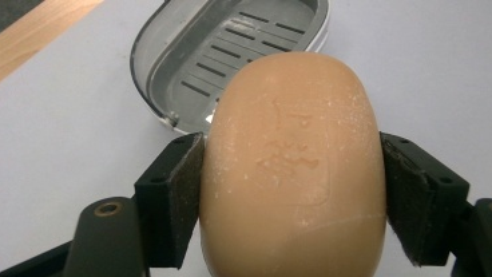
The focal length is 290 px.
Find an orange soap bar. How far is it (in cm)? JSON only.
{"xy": [292, 216], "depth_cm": 7.5}
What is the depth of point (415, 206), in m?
0.079
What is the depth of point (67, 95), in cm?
21.6
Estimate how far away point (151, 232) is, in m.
0.074
